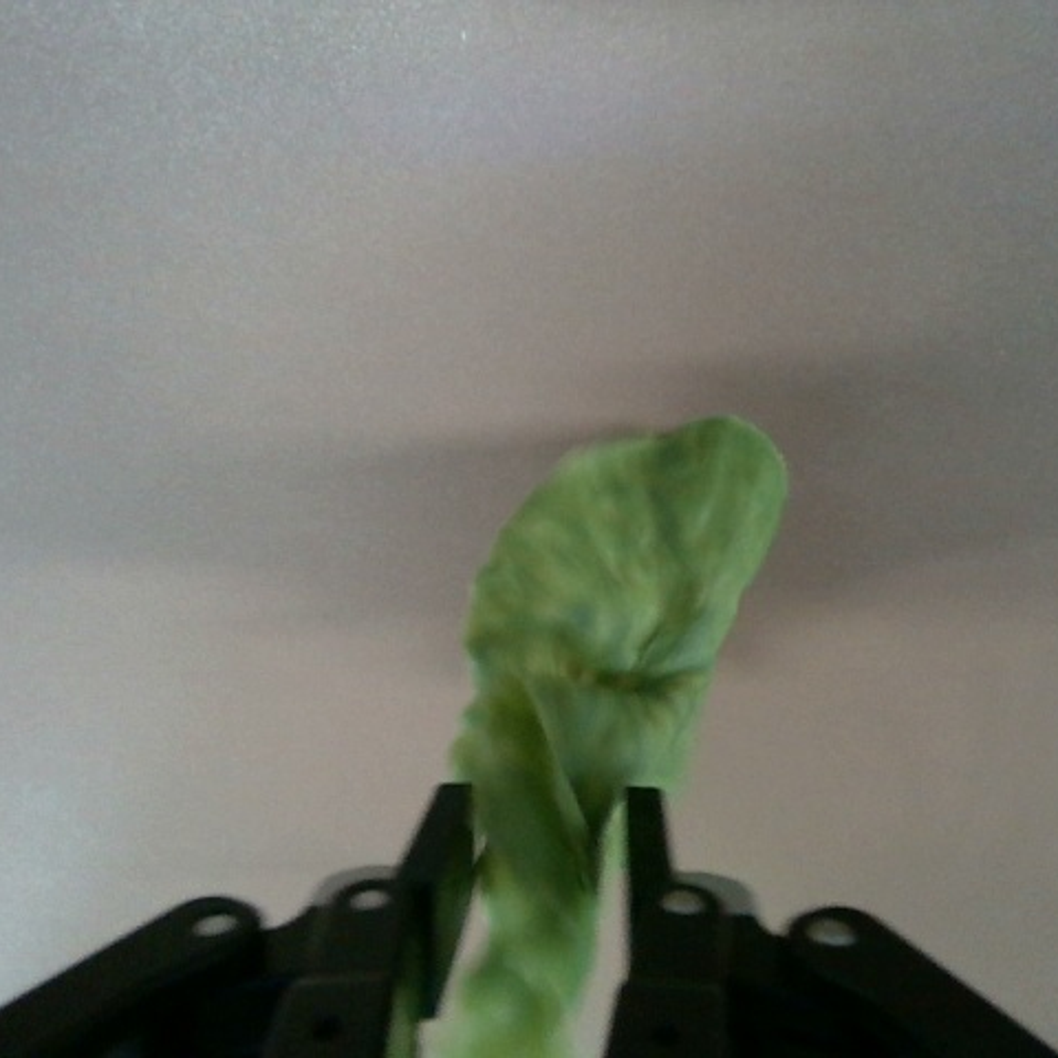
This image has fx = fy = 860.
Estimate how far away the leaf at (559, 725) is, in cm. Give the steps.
Actual size ≈ 4.6 cm
Edge pixels: (473, 691), (678, 773)
Size in pixels = √((678 - 473)² + (773 - 691)²) = 221 px
Distance = focal length × actual size / size in pixels = 860 × 4.6 / 221 = 17.9 cm
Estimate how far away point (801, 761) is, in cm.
28.2
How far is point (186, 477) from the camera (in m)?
0.23
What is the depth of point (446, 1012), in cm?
14.7
